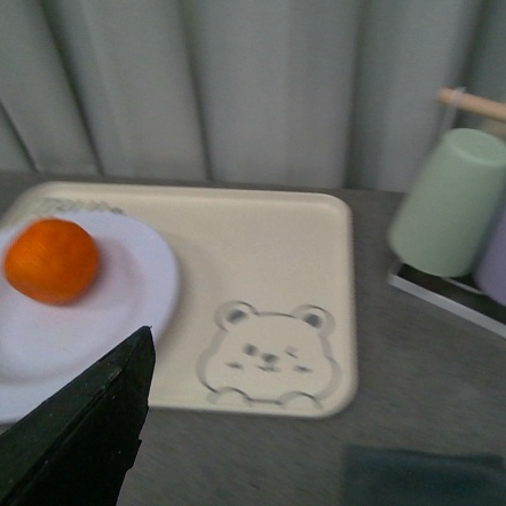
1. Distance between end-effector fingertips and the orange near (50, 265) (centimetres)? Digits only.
37.1
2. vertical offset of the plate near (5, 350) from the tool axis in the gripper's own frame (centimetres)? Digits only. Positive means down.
22.5
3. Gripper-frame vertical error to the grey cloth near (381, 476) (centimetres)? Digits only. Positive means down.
23.3
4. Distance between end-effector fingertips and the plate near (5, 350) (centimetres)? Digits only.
41.9
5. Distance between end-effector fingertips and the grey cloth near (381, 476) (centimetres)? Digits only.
26.4
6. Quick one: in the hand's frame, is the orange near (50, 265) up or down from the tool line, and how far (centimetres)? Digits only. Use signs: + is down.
15.1
